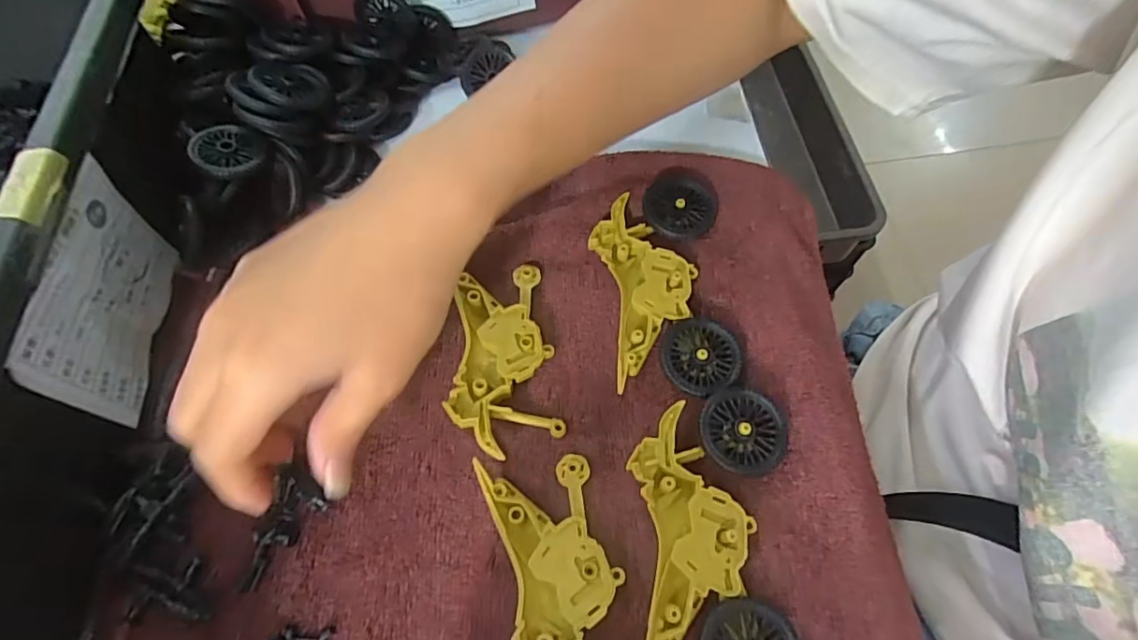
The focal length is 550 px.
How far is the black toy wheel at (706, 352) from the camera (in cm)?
25.8
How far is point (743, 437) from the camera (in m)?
0.23
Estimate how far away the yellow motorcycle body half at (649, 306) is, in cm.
27.4
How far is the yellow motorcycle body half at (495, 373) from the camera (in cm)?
26.3
